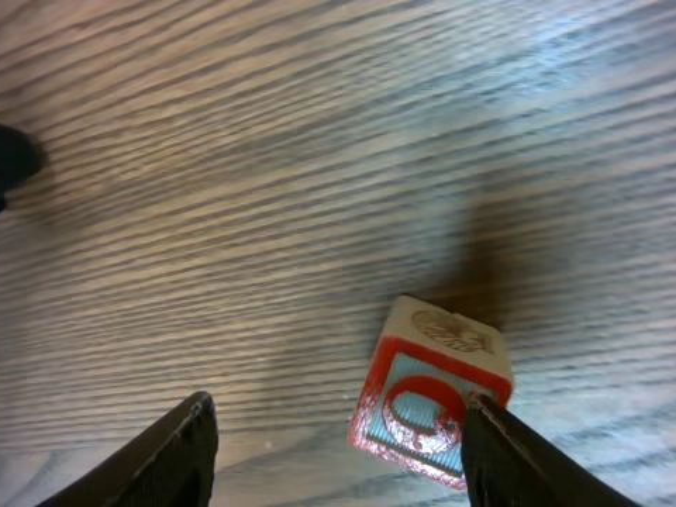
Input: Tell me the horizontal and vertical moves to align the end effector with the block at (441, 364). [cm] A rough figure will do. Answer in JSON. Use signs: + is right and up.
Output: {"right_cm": 2, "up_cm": 1}
